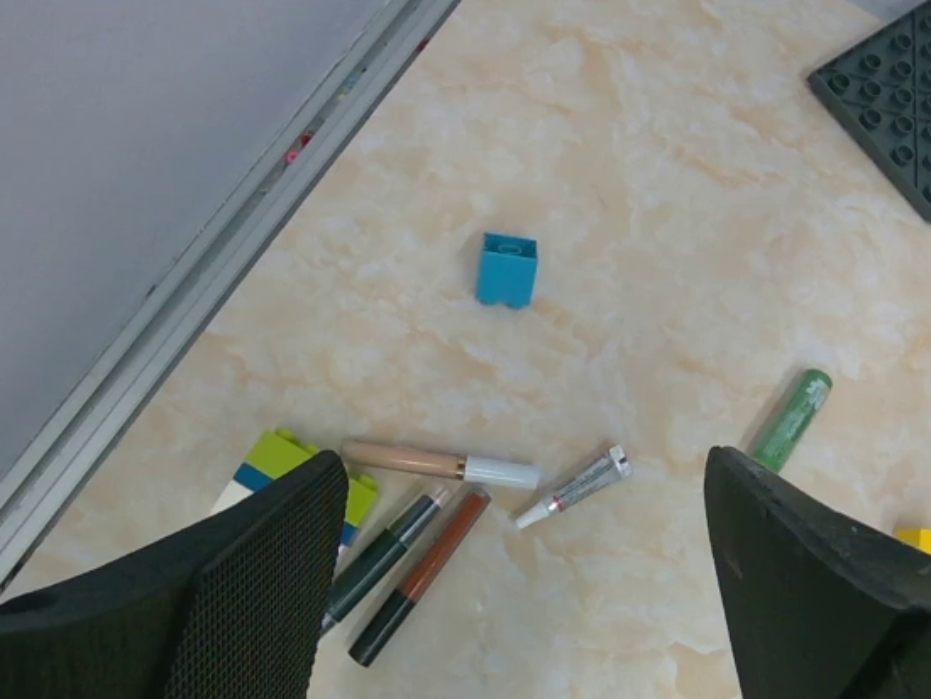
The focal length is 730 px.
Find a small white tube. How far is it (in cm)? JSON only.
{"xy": [610, 467], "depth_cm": 39.9}
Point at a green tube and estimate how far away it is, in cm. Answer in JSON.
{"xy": [779, 437], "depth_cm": 41.2}
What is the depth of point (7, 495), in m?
0.38
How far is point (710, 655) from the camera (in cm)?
38.7
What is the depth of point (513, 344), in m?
0.42
